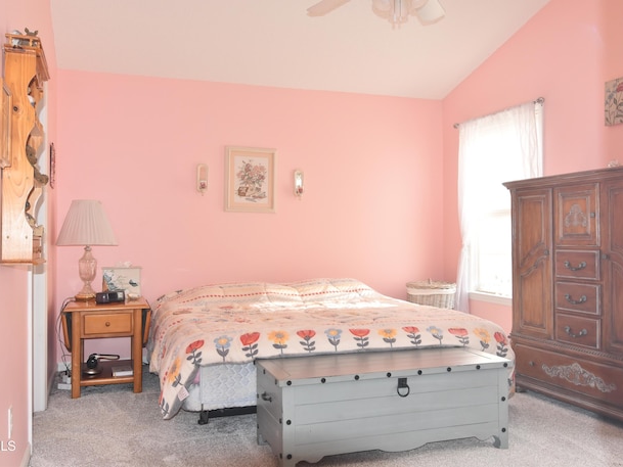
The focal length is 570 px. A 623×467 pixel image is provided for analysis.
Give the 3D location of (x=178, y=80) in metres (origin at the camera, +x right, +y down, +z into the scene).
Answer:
(-1.10, -1.27, 4.74)

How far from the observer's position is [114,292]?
4.04 meters

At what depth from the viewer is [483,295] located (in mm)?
4912

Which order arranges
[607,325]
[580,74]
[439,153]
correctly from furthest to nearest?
[439,153] > [580,74] > [607,325]

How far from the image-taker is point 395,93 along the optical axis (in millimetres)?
5376

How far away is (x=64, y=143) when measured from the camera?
4.45m

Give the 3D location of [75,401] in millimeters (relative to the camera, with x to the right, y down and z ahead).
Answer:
(-1503, 1067, 3635)

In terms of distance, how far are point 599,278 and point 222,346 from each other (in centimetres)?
217

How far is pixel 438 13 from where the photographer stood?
3022 millimetres

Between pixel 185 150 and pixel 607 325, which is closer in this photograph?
pixel 607 325

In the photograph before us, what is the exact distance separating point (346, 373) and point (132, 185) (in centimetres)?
280

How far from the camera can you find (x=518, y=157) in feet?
14.7

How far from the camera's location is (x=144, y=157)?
183 inches

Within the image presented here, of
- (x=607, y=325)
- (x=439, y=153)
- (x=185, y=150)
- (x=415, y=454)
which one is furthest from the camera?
(x=439, y=153)

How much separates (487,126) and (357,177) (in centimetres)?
122

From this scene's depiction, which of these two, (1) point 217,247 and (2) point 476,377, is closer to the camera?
(2) point 476,377

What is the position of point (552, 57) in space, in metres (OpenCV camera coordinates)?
(1.78, -1.30, 4.23)

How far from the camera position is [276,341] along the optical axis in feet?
9.72

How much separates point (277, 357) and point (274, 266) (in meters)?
2.09

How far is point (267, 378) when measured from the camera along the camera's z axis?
8.77 feet

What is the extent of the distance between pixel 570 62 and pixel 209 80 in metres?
2.79

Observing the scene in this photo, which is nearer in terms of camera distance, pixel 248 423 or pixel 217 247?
pixel 248 423

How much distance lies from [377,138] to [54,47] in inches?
111
